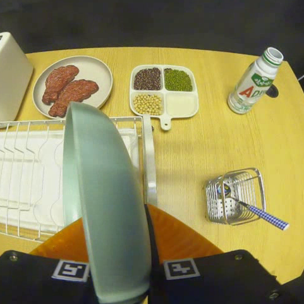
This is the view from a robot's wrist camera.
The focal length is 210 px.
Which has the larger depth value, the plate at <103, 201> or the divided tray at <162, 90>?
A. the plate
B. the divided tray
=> B. the divided tray
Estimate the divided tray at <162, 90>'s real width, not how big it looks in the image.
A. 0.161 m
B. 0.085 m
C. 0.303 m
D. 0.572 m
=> A. 0.161 m
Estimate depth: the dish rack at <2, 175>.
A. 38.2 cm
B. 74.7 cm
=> A. 38.2 cm
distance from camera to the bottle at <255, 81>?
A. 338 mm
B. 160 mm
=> A. 338 mm
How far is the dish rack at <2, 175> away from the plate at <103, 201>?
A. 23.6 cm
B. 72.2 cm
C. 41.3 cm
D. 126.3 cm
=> C. 41.3 cm
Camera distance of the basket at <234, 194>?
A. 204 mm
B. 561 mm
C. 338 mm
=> C. 338 mm
